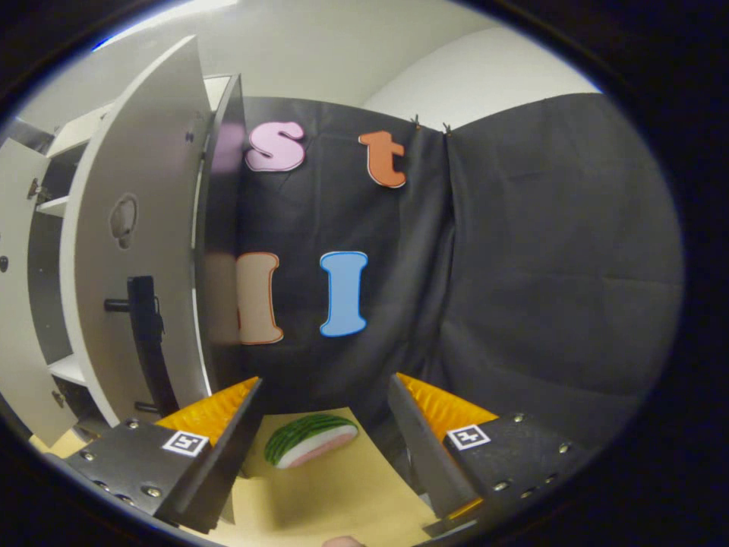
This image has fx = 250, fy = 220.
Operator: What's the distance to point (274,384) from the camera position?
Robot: 73.5 cm.
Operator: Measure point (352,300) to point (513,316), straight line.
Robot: 57.8 cm.
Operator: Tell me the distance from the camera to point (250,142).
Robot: 65.5 cm.
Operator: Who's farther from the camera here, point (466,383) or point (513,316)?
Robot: Point (466,383).
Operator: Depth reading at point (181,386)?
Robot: 21.5 cm.
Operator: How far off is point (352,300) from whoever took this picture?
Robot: 84.4 cm.
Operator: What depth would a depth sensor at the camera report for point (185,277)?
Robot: 28.1 cm.
